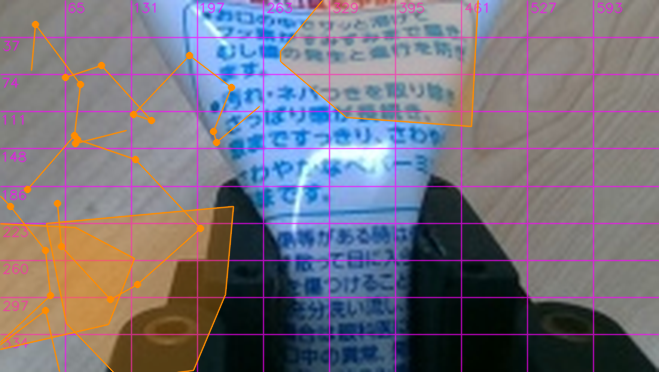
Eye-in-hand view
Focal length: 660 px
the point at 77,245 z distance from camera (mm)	160
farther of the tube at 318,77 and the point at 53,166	point at 53,166
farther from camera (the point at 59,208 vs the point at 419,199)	point at 59,208
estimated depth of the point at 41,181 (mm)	161
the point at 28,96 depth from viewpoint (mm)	164
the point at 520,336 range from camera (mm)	72
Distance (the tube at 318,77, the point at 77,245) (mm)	95
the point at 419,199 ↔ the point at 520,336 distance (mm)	27
